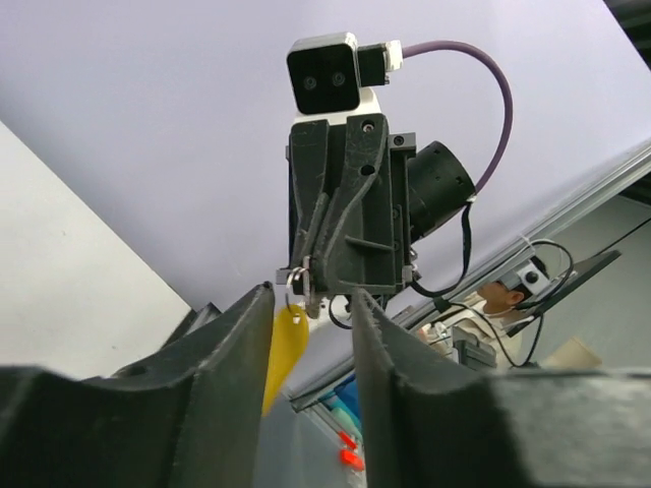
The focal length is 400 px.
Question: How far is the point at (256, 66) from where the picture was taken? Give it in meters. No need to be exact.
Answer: 0.71 meters.

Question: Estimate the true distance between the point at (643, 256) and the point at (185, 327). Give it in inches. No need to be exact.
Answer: 146 inches.

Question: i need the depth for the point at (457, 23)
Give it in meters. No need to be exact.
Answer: 0.67 meters.

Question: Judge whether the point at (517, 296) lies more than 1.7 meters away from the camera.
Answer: No.

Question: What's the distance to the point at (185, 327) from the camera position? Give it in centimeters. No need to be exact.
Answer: 77 centimeters.

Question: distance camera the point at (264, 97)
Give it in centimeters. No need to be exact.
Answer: 73 centimeters.

